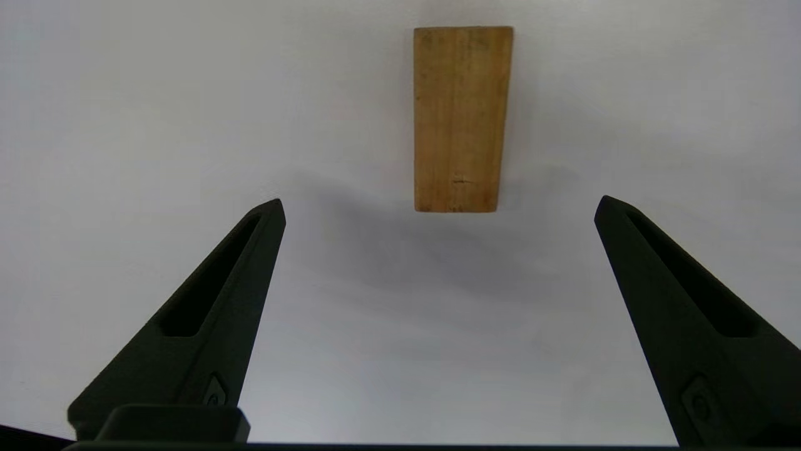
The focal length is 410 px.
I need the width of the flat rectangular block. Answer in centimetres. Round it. 3cm
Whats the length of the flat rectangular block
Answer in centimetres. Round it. 6cm
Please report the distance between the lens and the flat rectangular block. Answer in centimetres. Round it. 13cm
